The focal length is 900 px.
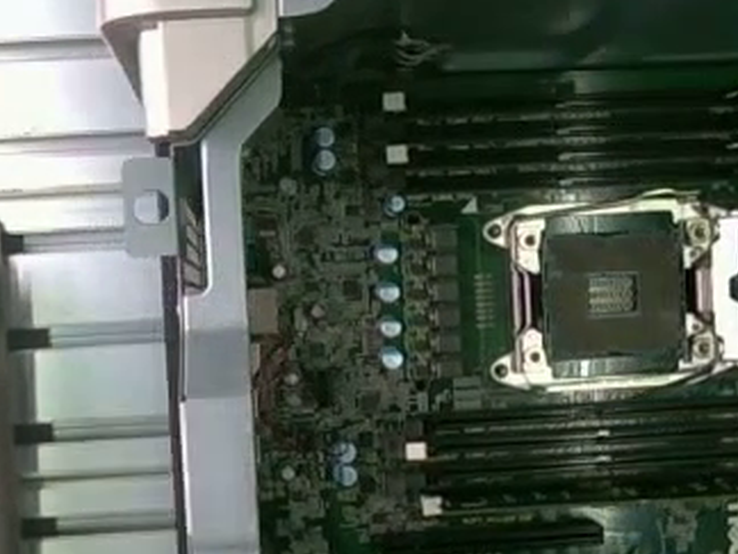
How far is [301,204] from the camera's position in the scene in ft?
1.18

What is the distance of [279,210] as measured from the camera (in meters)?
0.36

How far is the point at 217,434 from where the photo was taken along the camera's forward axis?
206 millimetres

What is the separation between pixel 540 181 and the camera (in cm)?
37.2

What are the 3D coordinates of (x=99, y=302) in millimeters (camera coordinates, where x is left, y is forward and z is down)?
(113, 368, 11)

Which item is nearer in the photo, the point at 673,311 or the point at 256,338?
the point at 256,338

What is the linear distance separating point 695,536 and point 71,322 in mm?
273

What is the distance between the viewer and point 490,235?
0.37 meters

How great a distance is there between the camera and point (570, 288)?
37.1 cm

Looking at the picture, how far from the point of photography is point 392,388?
36.2cm

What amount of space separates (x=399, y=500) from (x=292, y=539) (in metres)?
0.05

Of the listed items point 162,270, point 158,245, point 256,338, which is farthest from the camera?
point 162,270

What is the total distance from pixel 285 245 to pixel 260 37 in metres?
0.15

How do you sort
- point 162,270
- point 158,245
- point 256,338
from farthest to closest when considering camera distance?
1. point 162,270
2. point 256,338
3. point 158,245

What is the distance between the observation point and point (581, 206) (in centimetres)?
37.4

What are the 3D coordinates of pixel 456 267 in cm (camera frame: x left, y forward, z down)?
(-3.4, 36.4, -0.3)

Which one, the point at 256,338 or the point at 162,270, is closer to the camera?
the point at 256,338

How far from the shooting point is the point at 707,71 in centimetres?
38.0

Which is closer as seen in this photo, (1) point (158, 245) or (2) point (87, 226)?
(1) point (158, 245)

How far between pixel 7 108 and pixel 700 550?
1.117 ft

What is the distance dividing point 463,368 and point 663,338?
82mm

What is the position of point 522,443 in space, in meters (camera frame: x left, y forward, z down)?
(-0.061, 0.366, 0.067)
